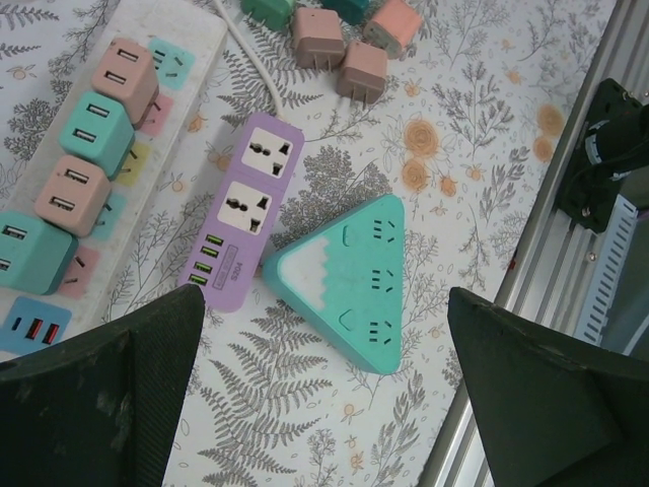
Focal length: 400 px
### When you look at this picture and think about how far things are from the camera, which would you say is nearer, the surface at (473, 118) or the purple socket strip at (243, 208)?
The purple socket strip at (243, 208).

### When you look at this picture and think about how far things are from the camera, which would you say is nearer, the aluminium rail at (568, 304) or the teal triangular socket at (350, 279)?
The teal triangular socket.

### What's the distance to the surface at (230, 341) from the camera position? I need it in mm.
315 millimeters from the camera.

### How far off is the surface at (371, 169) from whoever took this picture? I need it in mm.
About 378 millimeters.

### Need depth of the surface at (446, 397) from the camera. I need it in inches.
Its depth is about 14.4 inches.

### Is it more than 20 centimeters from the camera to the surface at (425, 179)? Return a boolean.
True

